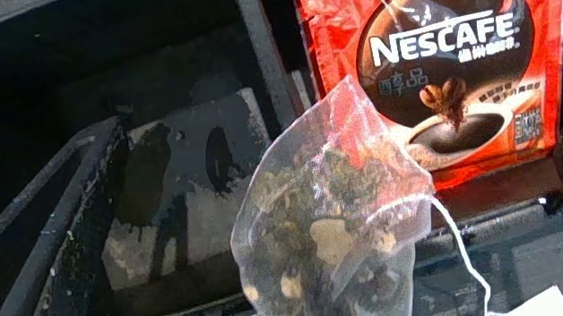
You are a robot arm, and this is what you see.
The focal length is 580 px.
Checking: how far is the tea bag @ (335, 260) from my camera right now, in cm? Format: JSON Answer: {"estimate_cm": 11.3}
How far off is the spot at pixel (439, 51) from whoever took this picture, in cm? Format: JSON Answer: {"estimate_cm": 13.1}
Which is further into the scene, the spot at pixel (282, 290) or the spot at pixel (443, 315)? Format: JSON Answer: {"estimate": "spot at pixel (443, 315)"}
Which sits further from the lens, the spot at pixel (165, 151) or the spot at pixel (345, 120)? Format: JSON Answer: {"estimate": "spot at pixel (165, 151)"}
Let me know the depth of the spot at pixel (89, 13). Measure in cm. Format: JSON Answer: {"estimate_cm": 13.0}
